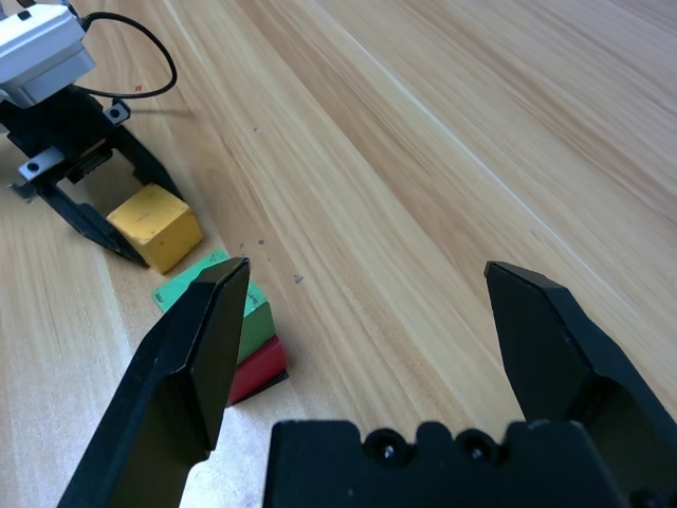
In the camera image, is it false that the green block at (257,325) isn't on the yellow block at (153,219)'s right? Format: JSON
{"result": "yes"}
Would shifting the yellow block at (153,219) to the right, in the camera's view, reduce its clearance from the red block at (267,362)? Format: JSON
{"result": "yes"}
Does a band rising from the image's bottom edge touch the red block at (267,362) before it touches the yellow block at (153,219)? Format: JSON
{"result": "yes"}
